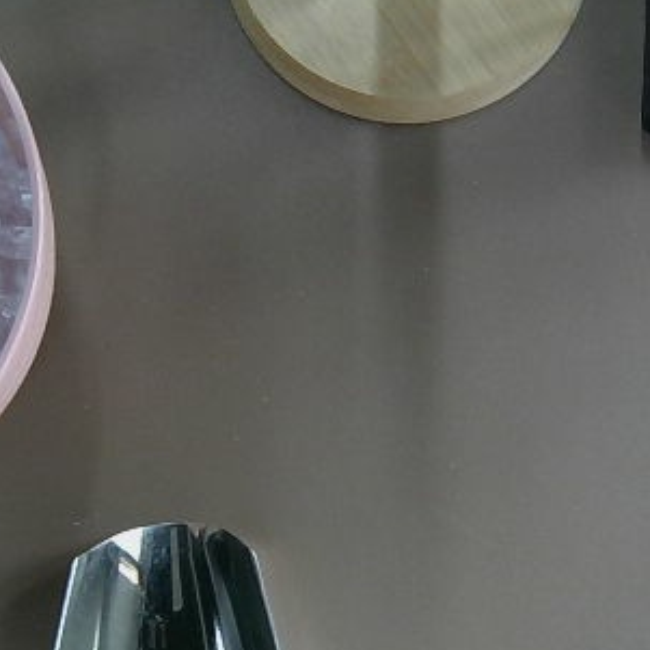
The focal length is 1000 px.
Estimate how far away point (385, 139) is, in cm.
40.8
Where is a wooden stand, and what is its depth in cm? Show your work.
Pixel: (398, 31)
Opposite edges: (247, 31), (566, 31)
Span in pixels = 566 − 247 = 319 px
True span ≈ 12.9 cm
Distance = focal length × true span ÷ span in pixels = 1000 × 12.9 ÷ 319 = 40.4 cm
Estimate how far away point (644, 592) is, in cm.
39.2
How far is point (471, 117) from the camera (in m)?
0.41
